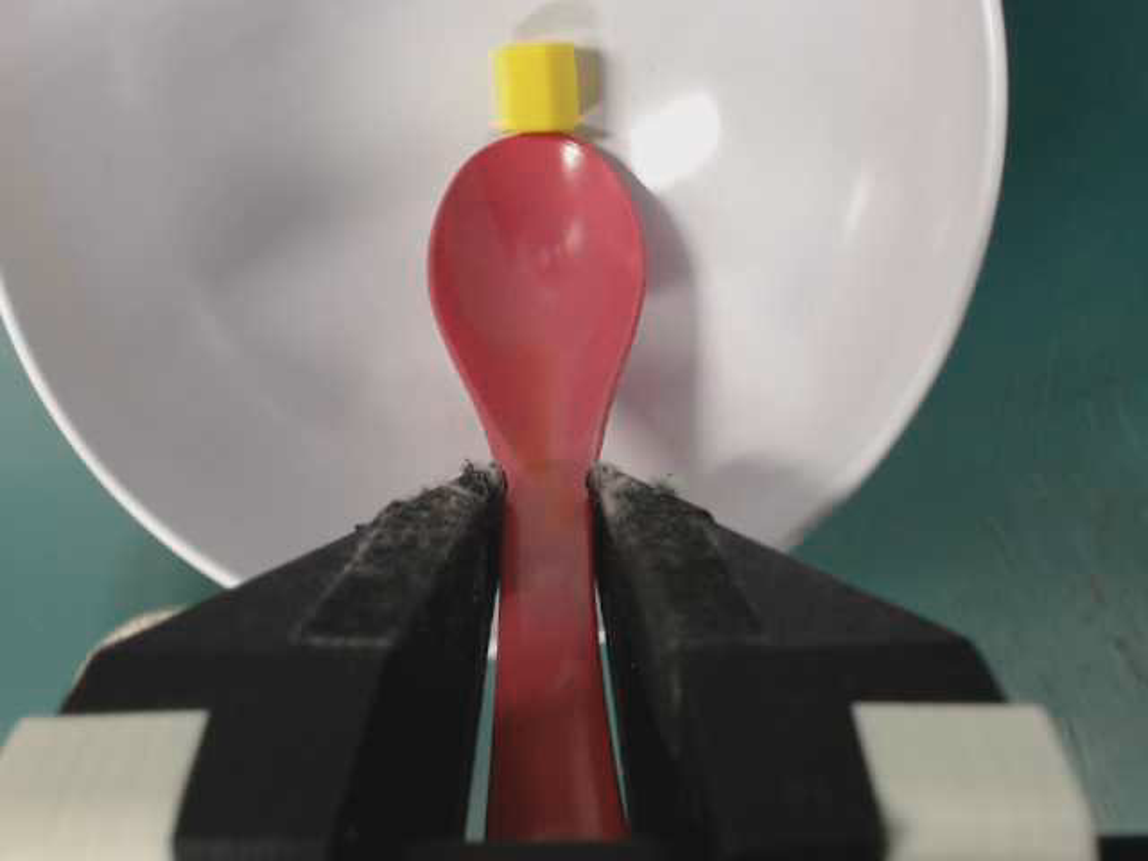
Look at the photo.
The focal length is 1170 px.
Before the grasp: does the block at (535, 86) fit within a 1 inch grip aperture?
yes
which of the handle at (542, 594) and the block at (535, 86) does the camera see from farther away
block
